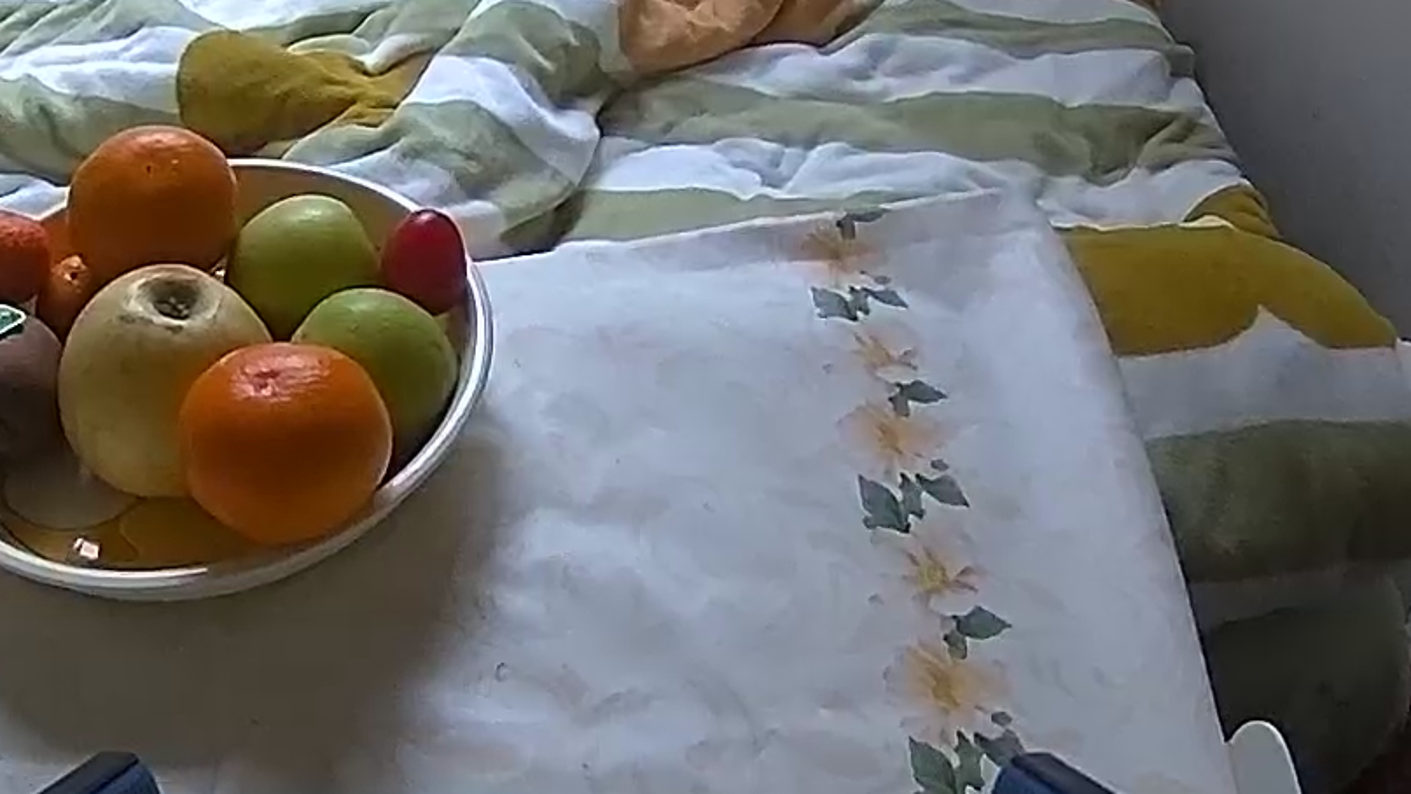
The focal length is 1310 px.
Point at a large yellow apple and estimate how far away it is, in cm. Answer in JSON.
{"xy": [163, 380], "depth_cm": 36.0}
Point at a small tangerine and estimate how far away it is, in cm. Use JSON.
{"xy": [0, 252], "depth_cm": 40.3}
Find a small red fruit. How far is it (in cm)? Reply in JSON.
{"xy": [425, 257], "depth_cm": 41.1}
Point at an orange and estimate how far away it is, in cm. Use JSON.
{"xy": [285, 441], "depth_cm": 32.9}
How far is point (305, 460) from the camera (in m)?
0.33
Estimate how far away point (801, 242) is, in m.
0.50
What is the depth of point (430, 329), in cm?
39.0
